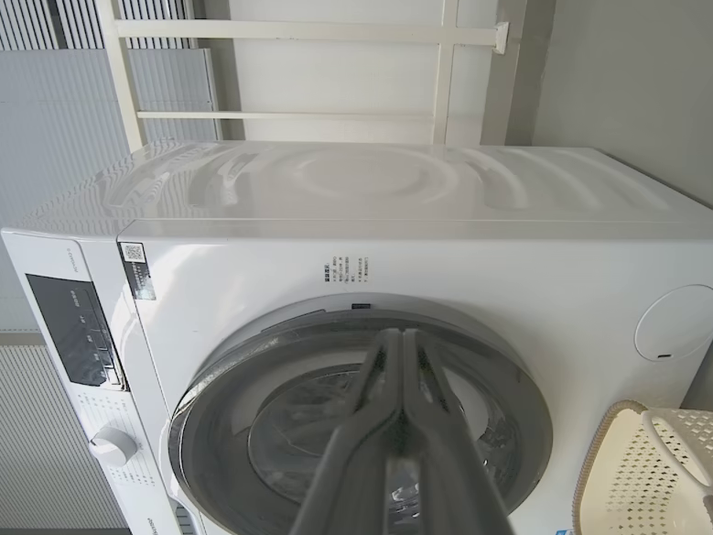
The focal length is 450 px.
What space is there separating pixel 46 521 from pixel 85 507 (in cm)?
22.1

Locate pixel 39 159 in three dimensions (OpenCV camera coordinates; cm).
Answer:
(-86.3, -29.4, 126.7)

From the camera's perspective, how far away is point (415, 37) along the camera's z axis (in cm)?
108.5

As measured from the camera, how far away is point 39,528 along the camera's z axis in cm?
191.3

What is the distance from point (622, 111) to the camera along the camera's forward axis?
2.427ft

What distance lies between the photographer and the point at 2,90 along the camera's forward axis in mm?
1193

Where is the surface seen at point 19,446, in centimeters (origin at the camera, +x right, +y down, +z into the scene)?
(-124.5, 66.3, 170.5)

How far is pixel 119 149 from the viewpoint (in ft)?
4.086

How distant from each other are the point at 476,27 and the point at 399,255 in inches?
37.62

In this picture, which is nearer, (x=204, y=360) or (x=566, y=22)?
(x=204, y=360)

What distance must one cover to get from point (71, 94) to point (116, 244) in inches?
39.49

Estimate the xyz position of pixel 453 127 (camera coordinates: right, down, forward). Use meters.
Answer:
(0.272, -0.388, 1.234)

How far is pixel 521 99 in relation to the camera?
1.081 m

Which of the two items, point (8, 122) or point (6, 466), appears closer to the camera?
point (8, 122)

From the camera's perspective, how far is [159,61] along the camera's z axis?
115.4 cm

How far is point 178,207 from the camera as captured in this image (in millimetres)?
494

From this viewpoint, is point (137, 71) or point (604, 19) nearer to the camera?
point (604, 19)

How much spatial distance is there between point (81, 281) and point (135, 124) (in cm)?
78.2

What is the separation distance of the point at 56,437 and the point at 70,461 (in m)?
0.125

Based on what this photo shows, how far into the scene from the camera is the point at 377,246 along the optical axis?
1.396 ft

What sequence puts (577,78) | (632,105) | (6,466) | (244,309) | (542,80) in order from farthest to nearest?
1. (6,466)
2. (542,80)
3. (577,78)
4. (632,105)
5. (244,309)

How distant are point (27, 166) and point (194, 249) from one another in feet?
3.745

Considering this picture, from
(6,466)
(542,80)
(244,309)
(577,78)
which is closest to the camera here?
(244,309)
